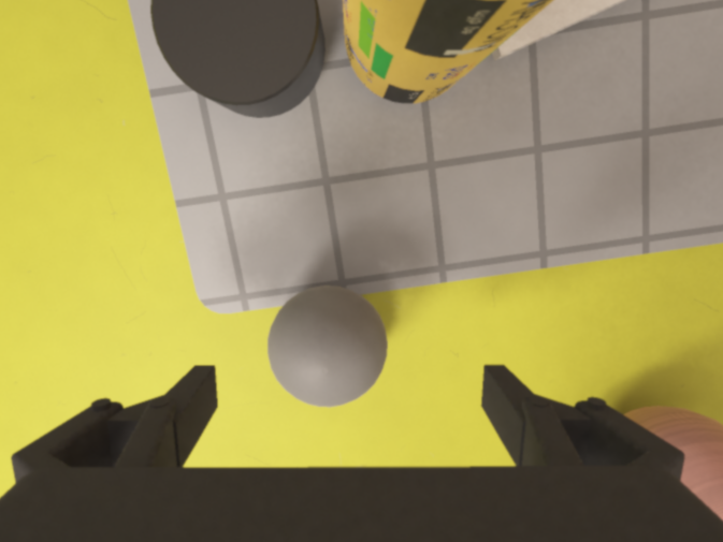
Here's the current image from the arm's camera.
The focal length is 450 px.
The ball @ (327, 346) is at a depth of 16.3 cm.
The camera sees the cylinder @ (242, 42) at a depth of 15.0 cm.
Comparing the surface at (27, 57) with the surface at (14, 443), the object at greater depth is the surface at (14, 443).
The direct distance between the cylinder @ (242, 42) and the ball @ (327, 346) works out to 10.9 cm.
